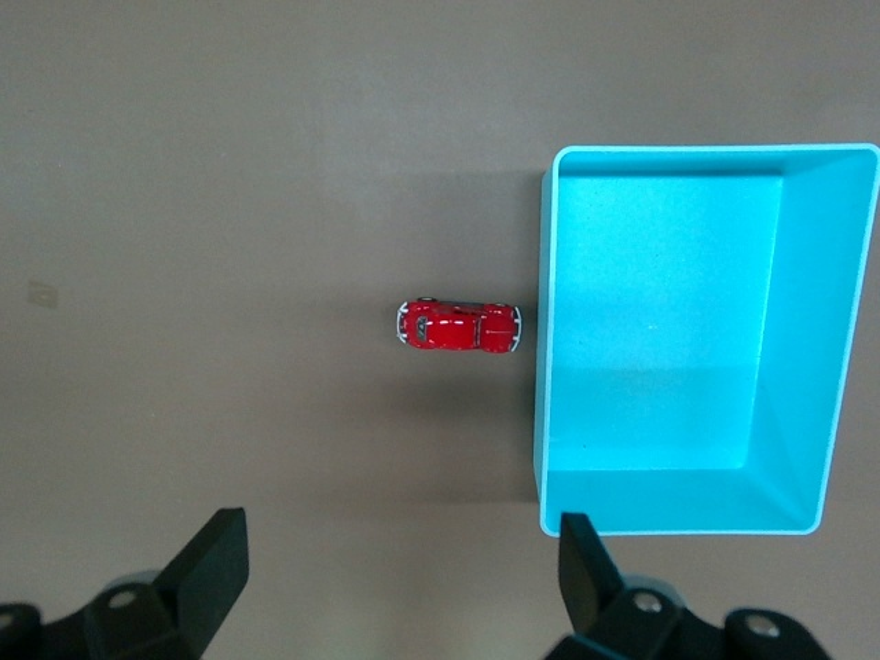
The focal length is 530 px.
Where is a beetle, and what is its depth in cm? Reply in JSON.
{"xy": [459, 325], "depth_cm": 47.3}
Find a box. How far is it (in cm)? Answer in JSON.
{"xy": [542, 345], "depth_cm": 47.1}
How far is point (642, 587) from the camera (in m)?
0.109
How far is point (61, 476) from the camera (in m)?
0.553
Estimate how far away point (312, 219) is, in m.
0.494
